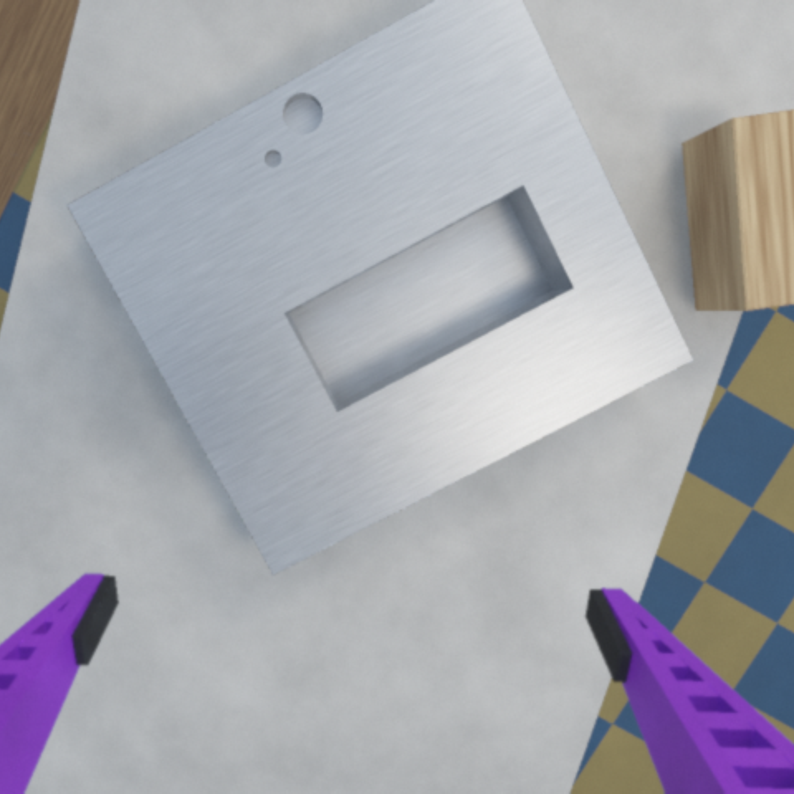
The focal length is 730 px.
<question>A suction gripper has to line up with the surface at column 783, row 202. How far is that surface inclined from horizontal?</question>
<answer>0 deg</answer>
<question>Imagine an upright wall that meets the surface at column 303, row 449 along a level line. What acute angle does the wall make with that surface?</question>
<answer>90 deg</answer>
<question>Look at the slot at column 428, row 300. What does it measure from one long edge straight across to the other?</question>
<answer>2 inches</answer>
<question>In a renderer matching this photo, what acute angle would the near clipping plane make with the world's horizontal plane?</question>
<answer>8 deg</answer>
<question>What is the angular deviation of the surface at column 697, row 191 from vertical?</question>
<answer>0 deg</answer>
